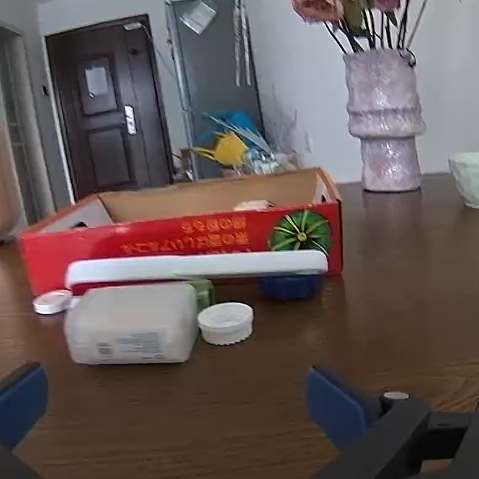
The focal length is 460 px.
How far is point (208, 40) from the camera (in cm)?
303.8
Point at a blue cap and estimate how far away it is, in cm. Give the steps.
Location: (289, 286)
Edge pixels: (259, 289), (320, 286)
Size in pixels = sqrt((320 - 259)^2 + (289 - 286)^2) = 61 px
True size ≈ 5.2 cm
Distance = focal length * true size / size in pixels = 460 * 5.2 / 61 = 39.2 cm
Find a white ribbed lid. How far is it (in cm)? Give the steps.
Location: (225, 323)
Edge pixels: (198, 327), (254, 321)
Size in pixels = sqrt((254 - 198)^2 + (327 - 321)^2) = 56 px
True size ≈ 4.1 cm
Distance = focal length * true size / size in pixels = 460 * 4.1 / 56 = 33.7 cm
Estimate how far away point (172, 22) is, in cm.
300.8
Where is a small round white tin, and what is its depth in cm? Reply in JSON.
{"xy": [52, 301], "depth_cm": 44.7}
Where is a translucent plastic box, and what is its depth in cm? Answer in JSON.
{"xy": [131, 325], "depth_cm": 30.7}
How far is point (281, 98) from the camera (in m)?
2.454
